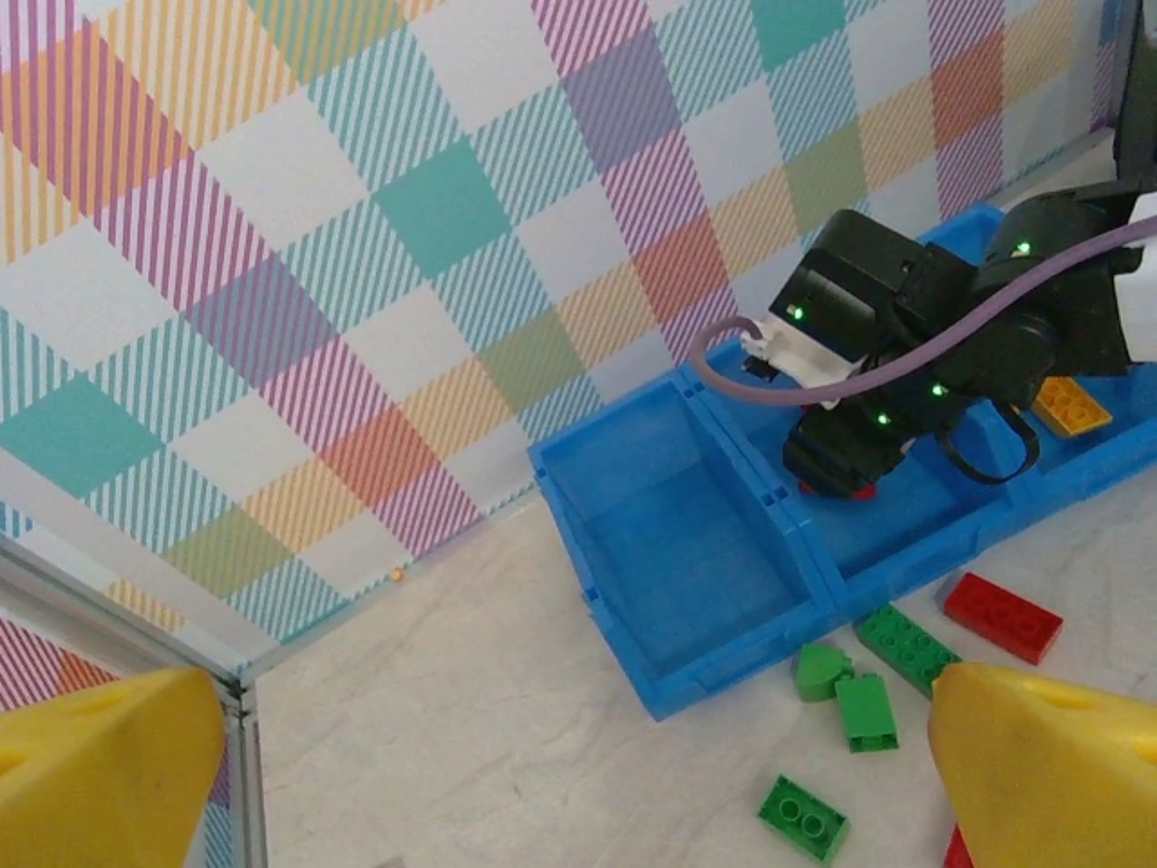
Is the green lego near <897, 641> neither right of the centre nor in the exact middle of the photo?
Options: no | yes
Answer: no
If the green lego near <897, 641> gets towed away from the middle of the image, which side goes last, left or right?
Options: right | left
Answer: left
